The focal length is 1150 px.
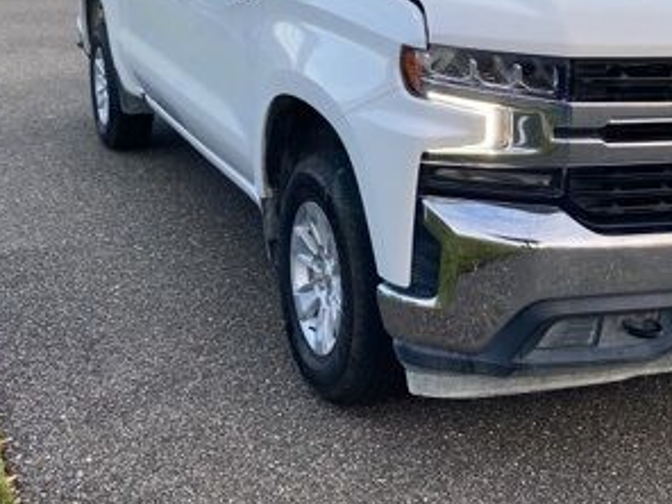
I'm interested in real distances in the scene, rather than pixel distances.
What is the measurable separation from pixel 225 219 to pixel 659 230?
9.81 ft

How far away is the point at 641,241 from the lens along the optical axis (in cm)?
285

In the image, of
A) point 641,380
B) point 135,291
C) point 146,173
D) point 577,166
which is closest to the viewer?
point 577,166

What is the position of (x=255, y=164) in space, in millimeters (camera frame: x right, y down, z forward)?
(-281, -308, 4029)

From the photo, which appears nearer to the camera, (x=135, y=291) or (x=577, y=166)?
(x=577, y=166)

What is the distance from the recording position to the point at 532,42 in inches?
109

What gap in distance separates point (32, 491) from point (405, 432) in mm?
1074

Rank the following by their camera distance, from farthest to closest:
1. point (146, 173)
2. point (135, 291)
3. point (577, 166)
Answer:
1. point (146, 173)
2. point (135, 291)
3. point (577, 166)

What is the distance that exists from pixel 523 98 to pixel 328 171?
0.75 metres

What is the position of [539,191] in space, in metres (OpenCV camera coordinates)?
(0.51, -0.15, 2.87)

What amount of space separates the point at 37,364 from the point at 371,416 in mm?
1194

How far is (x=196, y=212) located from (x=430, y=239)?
293 centimetres

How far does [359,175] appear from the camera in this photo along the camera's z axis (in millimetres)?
3126

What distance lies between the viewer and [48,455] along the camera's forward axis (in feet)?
11.2

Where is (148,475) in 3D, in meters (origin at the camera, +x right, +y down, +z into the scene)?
(-0.52, 0.62, 3.30)

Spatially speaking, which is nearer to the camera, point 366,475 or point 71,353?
point 366,475

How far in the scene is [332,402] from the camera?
11.9 ft

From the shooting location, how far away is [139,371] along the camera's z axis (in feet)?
12.9

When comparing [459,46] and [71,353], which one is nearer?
[459,46]

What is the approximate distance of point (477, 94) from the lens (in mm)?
2850

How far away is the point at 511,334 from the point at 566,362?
173 millimetres

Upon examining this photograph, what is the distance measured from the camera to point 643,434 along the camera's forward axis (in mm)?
3487

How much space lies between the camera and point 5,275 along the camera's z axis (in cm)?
483
